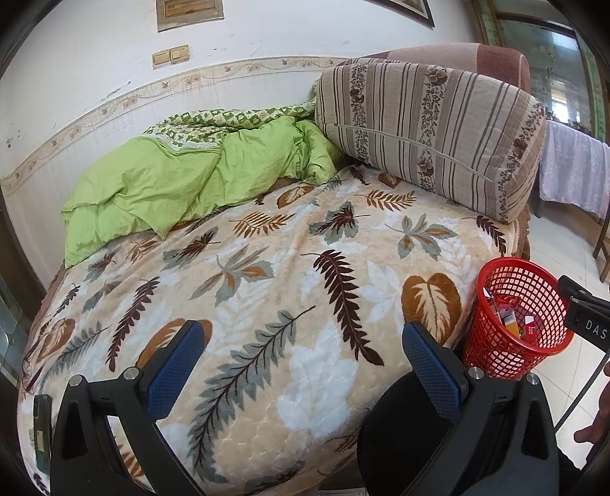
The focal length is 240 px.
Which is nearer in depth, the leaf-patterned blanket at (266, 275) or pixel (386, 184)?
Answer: The leaf-patterned blanket at (266, 275)
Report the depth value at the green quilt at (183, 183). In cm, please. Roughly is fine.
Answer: Around 62 centimeters
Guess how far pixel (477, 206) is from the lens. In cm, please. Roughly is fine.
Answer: Around 44 centimeters
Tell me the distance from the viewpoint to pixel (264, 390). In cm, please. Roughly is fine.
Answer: Around 22 centimeters
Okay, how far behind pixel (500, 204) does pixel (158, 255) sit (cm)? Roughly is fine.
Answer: Around 13 centimeters
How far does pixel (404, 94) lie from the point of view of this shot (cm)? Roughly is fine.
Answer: Around 48 centimeters
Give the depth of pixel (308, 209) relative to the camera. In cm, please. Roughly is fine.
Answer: Around 55 centimeters
